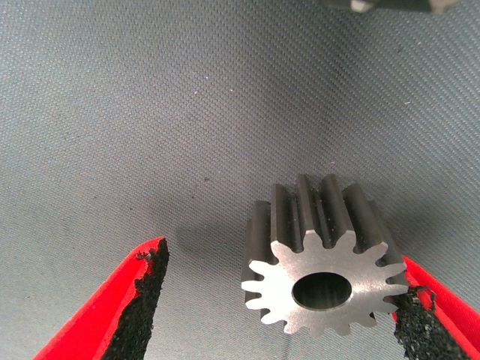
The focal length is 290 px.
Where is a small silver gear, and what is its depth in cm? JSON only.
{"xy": [324, 265], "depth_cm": 7.0}
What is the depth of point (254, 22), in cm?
6.6
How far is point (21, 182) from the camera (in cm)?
9.6
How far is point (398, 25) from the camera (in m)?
0.064
